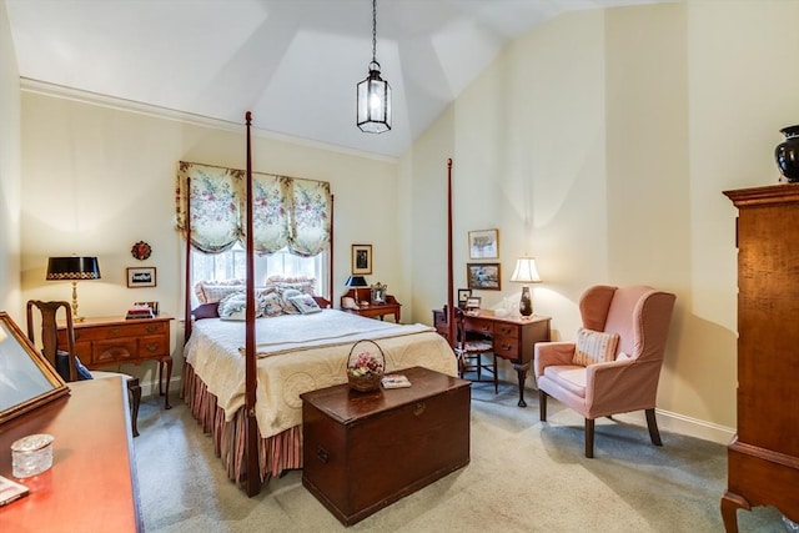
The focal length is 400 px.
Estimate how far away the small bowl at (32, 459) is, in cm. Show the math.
Opposite edges: (32, 434), (32, 477)
True size ≈ 10.1 cm
Apparent size = 477 - 434 = 43 px
Depth = focal length × true size / apparent size = 400 × 10.1 / 43 = 94.0 cm
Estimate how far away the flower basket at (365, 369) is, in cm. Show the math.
Opposite edges: (365, 339), (365, 392)
True size ≈ 32.1 cm
Apparent size = 392 - 339 = 53 px
Depth = focal length × true size / apparent size = 400 × 32.1 / 53 = 242.3 cm
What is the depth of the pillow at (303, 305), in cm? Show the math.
Opposite edges: (288, 298), (321, 311)
True size ≈ 39.0 cm
Apparent size = √((321 - 288)² + (311 - 298)²) = 35 px
Depth = focal length × true size / apparent size = 400 × 39.0 / 35 = 445.7 cm
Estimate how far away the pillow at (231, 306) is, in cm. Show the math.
Opposite edges: (235, 292), (235, 321)
True size ≈ 28.9 cm
Apparent size = 321 - 292 = 29 px
Depth = focal length × true size / apparent size = 400 × 28.9 / 29 = 398.6 cm
